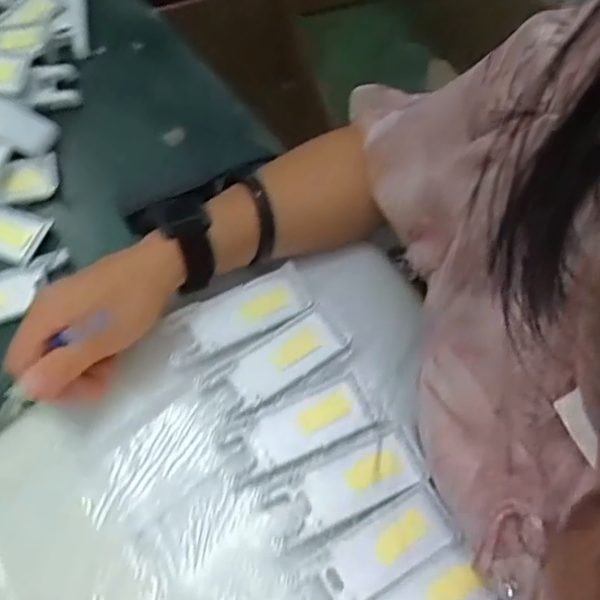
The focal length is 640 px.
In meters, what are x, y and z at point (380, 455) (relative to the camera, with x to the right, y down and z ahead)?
(0.051, 0.098, 0.403)

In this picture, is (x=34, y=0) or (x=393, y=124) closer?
(x=393, y=124)

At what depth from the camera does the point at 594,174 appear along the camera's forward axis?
25.3 cm

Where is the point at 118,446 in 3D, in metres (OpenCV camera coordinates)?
(-0.122, 0.099, 0.431)

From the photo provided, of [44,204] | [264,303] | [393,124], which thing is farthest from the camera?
[44,204]

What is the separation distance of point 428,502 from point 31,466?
258 mm

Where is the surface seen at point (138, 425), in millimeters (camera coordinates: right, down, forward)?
(-110, 86, 435)

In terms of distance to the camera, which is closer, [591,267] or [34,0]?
[591,267]

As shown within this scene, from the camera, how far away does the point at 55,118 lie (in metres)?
0.546

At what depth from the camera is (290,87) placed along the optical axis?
100.1 cm

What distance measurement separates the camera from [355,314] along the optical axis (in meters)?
0.446

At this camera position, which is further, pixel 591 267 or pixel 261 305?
pixel 261 305

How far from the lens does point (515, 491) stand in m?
0.334

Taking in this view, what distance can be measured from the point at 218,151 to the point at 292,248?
141 mm

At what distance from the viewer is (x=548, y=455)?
0.315m

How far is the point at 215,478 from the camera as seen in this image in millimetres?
410

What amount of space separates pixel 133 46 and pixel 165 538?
16.73 inches

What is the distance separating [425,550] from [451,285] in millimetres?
173

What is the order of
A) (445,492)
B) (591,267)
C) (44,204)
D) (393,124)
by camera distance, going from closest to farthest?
1. (591,267)
2. (445,492)
3. (393,124)
4. (44,204)

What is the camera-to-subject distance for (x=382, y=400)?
1.372ft

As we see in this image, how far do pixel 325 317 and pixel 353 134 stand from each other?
0.131 m

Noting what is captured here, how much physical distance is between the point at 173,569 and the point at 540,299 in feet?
0.881

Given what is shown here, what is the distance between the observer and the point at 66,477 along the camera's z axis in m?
0.423
